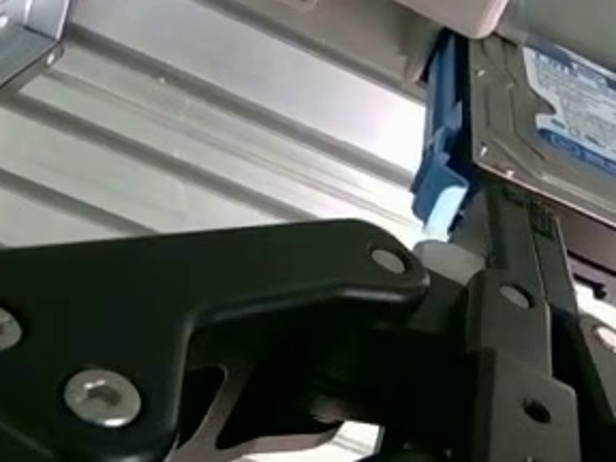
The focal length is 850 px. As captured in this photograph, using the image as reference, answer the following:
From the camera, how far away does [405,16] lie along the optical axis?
0.339 meters

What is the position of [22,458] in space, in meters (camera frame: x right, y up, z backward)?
(-0.023, -0.018, -0.071)

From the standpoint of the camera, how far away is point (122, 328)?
85mm

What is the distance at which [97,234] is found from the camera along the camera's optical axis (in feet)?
1.379

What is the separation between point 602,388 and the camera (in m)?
0.106

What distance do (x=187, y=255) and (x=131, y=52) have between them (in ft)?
0.950

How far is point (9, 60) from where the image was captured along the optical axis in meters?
0.333

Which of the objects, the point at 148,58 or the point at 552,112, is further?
the point at 148,58

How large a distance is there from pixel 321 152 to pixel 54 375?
309 millimetres

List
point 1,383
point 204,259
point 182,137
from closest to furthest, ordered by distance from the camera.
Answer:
point 1,383
point 204,259
point 182,137

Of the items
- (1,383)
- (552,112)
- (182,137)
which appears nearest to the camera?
(1,383)

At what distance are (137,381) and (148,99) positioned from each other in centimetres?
31.5

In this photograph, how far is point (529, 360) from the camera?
0.101 metres

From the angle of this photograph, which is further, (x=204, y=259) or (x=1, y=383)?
(x=204, y=259)

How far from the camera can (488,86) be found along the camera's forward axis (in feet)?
0.823

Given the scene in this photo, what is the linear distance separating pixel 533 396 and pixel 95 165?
335mm

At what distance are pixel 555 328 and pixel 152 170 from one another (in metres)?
0.298

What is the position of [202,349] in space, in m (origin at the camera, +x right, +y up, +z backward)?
(-0.011, -0.013, -0.092)

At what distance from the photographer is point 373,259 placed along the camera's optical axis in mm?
112

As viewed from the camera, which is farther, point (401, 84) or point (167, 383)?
point (401, 84)

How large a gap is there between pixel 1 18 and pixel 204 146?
0.095 meters

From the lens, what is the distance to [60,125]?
15.51 inches

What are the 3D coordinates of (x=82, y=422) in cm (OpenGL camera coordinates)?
(-1.8, -1.6, -7.3)
